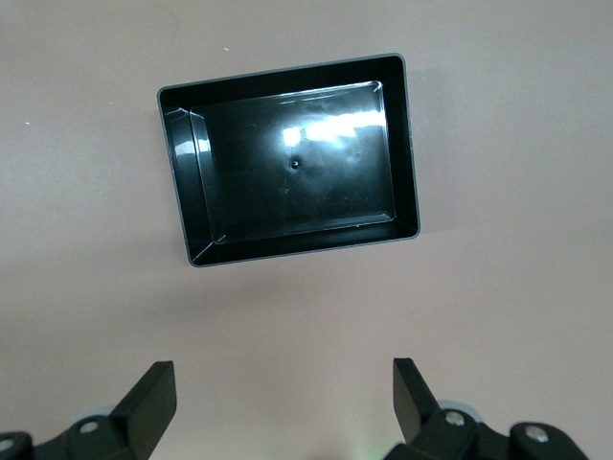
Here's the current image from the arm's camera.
### Give me the direct distance from the spot at pixel column 113, row 14 to the spot at pixel column 458, row 218.
[A] 624 mm
[B] 292 mm
A

### Camera-to-spot at pixel column 476, row 196 range?
[A] 596 mm
[B] 1006 mm
[C] 1699 mm
A

### Give me the depth of the spot at pixel column 484, row 196.
[A] 596 mm
[B] 1061 mm
A

### Please give distance of the spot at pixel column 574, row 431 from the spot at pixel column 476, row 196.
[A] 742 mm
[B] 470 mm
[C] 1172 mm
[D] 298 mm
B

